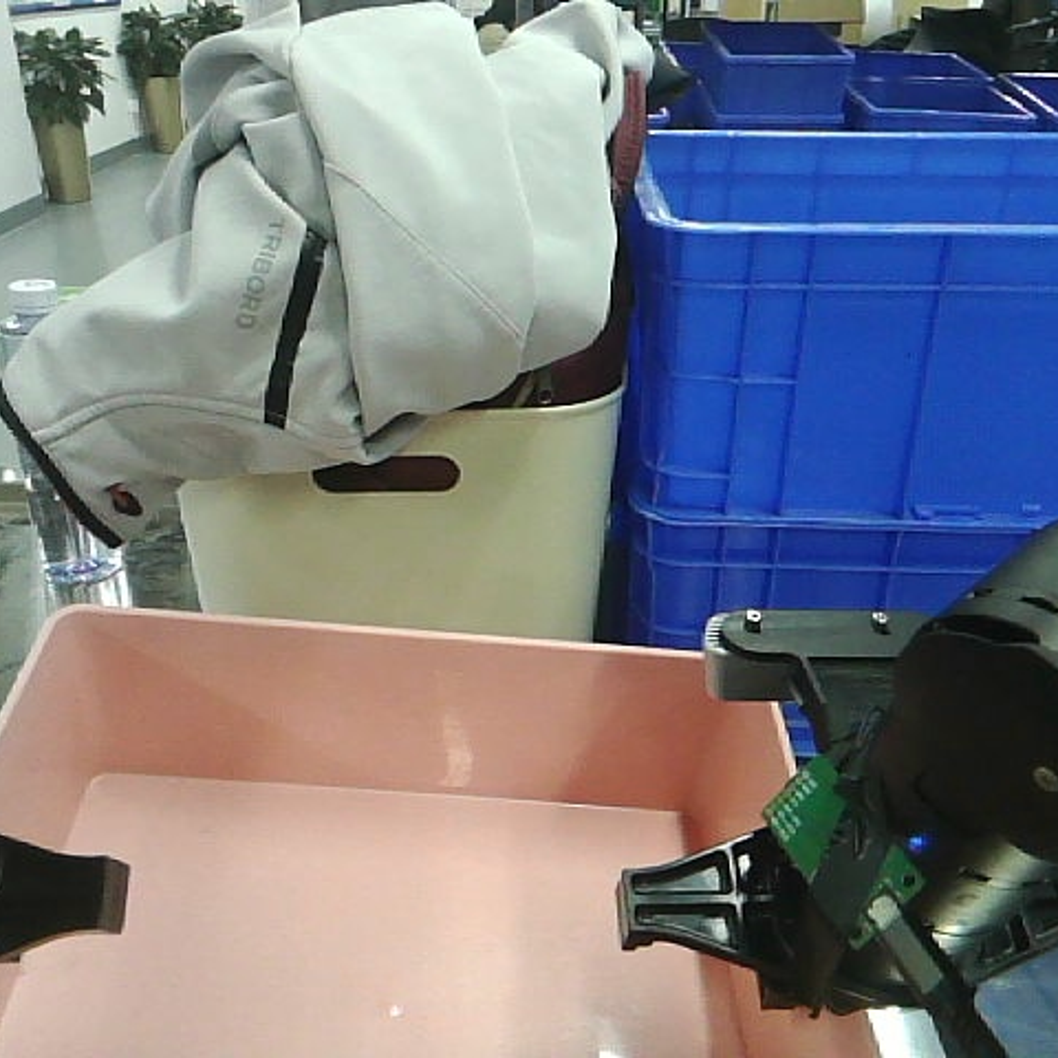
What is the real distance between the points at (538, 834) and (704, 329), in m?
0.27
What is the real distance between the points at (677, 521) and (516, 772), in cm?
16.3
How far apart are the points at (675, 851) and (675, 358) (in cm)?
24.9
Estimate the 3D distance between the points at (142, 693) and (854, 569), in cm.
38.3
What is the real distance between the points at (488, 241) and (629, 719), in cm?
23.1
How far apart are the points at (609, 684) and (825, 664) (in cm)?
15.6
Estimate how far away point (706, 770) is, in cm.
53.4
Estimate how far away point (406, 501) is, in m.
0.58
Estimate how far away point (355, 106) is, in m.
0.45
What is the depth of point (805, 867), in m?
0.29
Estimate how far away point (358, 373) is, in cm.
45.0
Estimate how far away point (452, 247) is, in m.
0.46
